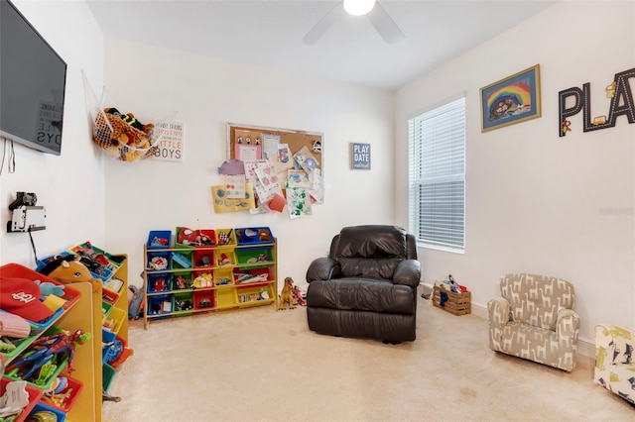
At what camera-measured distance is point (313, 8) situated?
2.36 meters

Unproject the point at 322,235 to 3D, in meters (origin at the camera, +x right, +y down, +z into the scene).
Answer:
(0.07, 0.30, 3.71)

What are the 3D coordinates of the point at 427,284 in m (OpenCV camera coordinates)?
(1.29, 0.87, 3.59)

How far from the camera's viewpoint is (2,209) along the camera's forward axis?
1.31m

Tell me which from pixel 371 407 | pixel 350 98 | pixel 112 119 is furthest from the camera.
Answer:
pixel 350 98

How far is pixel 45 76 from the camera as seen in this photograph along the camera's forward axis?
58.6 inches

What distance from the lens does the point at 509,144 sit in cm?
271

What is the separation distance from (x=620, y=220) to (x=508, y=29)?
5.94ft

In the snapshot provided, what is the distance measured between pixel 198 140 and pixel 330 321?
2.20 meters

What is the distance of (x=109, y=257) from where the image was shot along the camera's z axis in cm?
215

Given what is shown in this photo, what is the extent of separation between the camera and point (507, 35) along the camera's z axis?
269 centimetres

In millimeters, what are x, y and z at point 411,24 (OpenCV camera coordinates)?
(795, -1586, 2588)

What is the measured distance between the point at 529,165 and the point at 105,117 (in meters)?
3.46

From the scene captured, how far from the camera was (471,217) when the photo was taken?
307 centimetres

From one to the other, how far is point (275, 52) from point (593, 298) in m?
3.36

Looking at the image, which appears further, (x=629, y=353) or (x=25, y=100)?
(x=629, y=353)

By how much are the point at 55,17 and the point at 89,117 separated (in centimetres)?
78

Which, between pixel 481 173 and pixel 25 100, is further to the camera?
pixel 481 173

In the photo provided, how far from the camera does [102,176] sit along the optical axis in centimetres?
276

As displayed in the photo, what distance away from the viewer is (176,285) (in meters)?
2.93

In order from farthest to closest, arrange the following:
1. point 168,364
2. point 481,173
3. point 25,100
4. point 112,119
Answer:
point 481,173, point 112,119, point 168,364, point 25,100

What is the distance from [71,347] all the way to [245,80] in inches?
113
